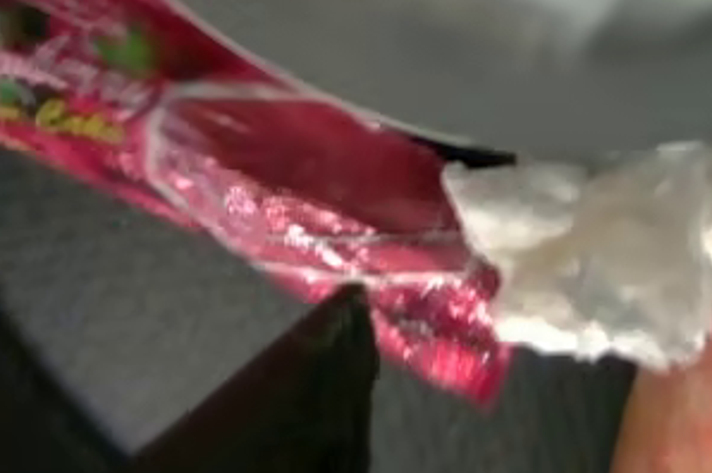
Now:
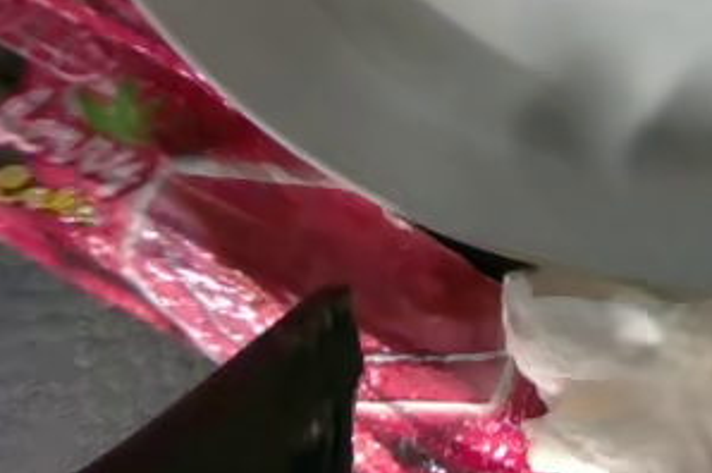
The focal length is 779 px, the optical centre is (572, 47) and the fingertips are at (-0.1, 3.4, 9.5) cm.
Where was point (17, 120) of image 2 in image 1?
[48, 62]
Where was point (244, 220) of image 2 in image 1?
[240, 132]
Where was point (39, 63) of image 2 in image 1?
[59, 13]
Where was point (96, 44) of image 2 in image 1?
out of view
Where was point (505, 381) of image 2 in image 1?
[470, 253]
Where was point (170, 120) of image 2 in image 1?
[170, 53]
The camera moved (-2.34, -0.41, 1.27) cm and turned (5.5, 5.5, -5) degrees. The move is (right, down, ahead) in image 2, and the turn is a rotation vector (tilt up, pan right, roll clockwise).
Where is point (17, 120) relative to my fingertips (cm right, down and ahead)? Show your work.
Match in image 1: (48, 62)
Lens distortion: small
Without the rotation = (48, 62) rotated by (-5.5, -5.5, 5) degrees = (-73, 88)
Disparity in x = -73 - 17 = -90 px
Pixels from centre = -73 - 572 = -645 px
Depth = (focal length * move right - pixels from centre * move ahead) / disparity = (779 * (-2.34) - (-645) * 1.27) / (-90) = (-1822.86 - (-819.15)) / (-90) = -1003.71 / (-90) = 11.2 cm
Right of the camera = (x - centre x) * depth / focal length = (17 - 572) * 11.2 / 779 = -8.0 cm
Down from the camera = (y - centre y) * depth / focal length = (120 - 47) * 11.2 / 779 = 1.0 cm
Offset = (right, down, depth) - fingertips = (-8.0, 1.0, 11.2) - (-0.1, 3.4, 9.5) = (-7.9, -2.4, 1.7) cm
Between the fingers? no
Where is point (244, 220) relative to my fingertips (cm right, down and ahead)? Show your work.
Match in image 1: (240, 132)
Lens distortion: small
Without the rotation = (240, 132) rotated by (-5.5, -5.5, 5) degrees = (132, 180)
Disparity in x = 132 - 244 = -112 px
Pixels from centre = 132 - 572 = -440 px
Depth = (focal length * move right - pixels from centre * move ahead) / disparity = (779 * (-2.34) - (-440) * 1.27) / (-112) = (-1822.86 - (-558.8)) / (-112) = -1264.06 / (-112) = 11.3 cm
Right of the camera = (x - centre x) * depth / focal length = (244 - 572) * 11.3 / 779 = -4.8 cm
Down from the camera = (y - centre y) * depth / focal length = (220 - 47) * 11.3 / 779 = 2.5 cm
Offset = (right, down, depth) - fingertips = (-4.8, 2.5, 11.3) - (-0.1, 3.4, 9.5) = (-4.7, -0.9, 1.8) cm
Between the fingers? no
